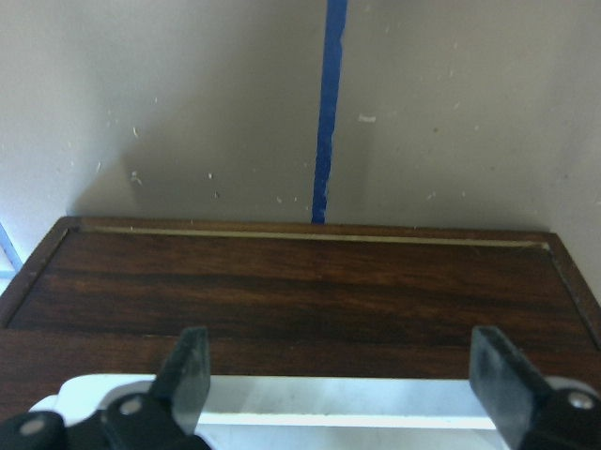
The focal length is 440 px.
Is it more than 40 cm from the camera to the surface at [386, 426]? No.
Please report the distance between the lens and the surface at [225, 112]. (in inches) 10.1 in.
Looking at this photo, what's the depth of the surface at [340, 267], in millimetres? 281 mm.
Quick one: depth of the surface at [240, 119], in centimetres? 25.9 cm.
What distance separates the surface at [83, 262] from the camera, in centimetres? 28.0 cm.
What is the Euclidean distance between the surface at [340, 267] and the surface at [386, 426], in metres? 0.130 m.
